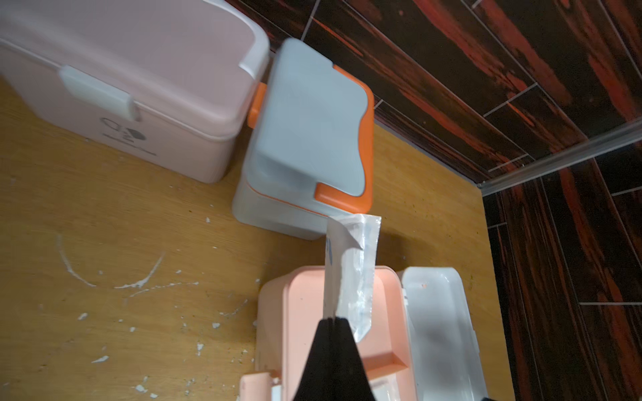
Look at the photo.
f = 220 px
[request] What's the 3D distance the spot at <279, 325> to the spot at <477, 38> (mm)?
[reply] 542mm.
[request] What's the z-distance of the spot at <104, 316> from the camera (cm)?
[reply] 24.2cm.
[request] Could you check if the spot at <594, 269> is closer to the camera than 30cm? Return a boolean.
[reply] False
